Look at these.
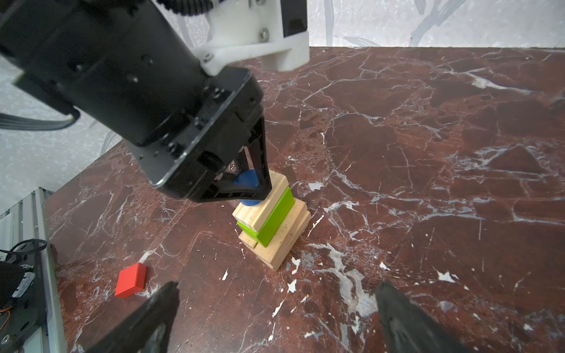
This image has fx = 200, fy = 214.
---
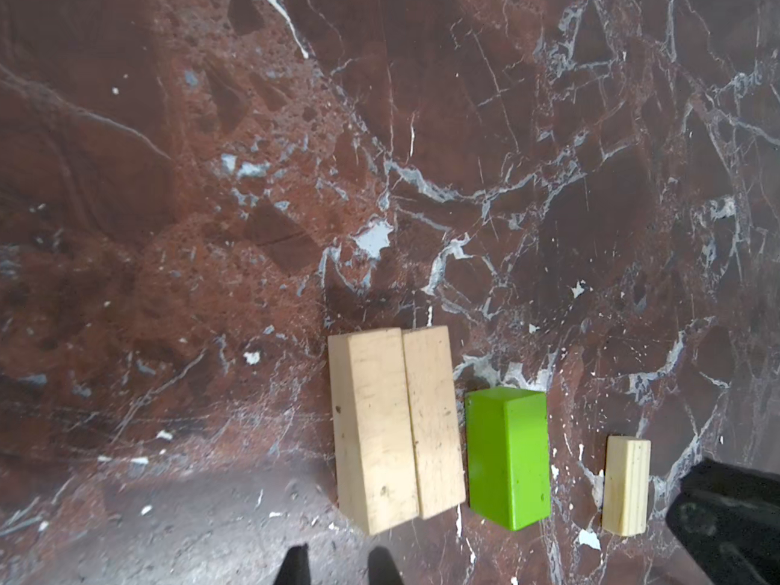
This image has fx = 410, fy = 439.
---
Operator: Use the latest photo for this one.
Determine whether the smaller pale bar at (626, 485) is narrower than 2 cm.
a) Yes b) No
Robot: b) No
